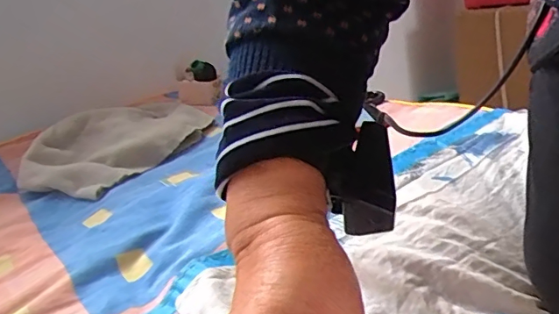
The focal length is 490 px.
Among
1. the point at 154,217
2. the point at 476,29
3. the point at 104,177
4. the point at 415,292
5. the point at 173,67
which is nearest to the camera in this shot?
the point at 415,292

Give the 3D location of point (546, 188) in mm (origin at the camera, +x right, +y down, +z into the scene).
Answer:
(188, 22, 347)

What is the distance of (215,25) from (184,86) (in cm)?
27.6

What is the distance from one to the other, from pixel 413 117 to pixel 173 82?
54.3 centimetres

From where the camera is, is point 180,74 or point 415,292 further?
point 180,74

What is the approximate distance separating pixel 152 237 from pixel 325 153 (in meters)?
0.247

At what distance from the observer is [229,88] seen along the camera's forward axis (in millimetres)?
308

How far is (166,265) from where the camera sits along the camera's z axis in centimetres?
42.4

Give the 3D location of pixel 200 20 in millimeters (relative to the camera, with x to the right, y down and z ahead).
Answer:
(-163, -281, 1014)

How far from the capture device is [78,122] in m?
0.699

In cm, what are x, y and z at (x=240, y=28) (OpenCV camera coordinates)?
(-2.4, -8.1, 30.9)

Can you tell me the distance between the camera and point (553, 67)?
35.3cm

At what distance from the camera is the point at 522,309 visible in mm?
351

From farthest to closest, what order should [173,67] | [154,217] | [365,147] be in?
[173,67], [154,217], [365,147]

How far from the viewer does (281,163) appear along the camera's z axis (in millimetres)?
262

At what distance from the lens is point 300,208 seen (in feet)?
0.827

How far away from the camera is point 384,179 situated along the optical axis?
29.1 cm

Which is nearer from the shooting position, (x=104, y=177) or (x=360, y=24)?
(x=360, y=24)

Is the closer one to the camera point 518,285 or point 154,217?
point 518,285

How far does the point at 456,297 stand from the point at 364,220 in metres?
0.124

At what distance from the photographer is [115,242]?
1.522ft

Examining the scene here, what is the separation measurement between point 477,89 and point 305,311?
4.152 ft

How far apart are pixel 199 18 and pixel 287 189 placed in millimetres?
826
